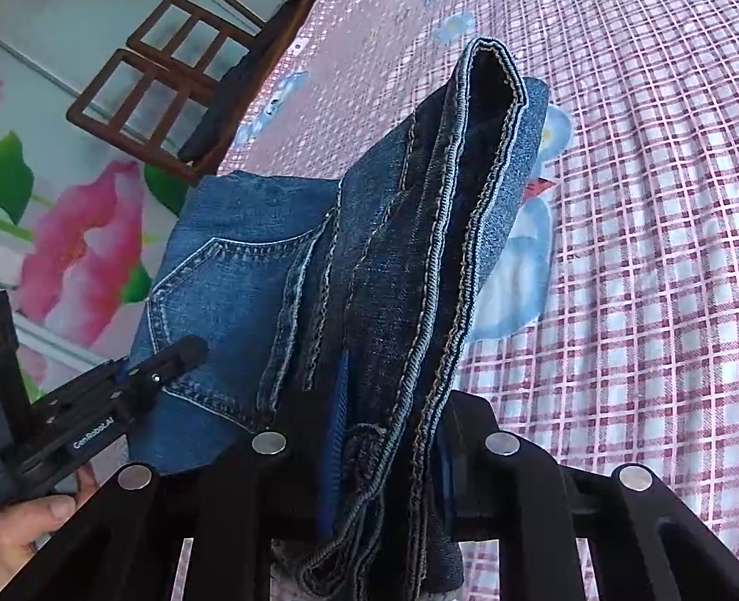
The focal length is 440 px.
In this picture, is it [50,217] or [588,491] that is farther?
[50,217]

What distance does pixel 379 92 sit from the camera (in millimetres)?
403

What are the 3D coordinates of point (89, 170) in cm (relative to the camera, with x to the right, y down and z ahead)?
(-96.4, -41.3, 123.8)

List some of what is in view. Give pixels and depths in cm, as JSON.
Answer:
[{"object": "jeans", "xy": [241, 267], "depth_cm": 25.0}]

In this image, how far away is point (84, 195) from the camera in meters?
1.225

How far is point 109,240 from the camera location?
1282 millimetres

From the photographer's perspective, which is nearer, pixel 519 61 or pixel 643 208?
pixel 643 208

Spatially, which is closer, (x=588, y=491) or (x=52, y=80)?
(x=588, y=491)

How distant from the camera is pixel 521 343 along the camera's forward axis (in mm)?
195

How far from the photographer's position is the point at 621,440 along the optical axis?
0.144 m

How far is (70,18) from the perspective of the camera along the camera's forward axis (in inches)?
44.36

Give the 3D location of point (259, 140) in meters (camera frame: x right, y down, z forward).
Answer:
(-0.168, -0.236, 0.617)

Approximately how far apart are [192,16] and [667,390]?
1762 mm

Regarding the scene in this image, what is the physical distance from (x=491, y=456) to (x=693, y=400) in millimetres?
108

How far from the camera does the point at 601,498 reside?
70 millimetres

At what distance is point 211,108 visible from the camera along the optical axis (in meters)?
1.154

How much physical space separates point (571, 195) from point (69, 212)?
1.483 m

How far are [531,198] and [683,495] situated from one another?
167mm
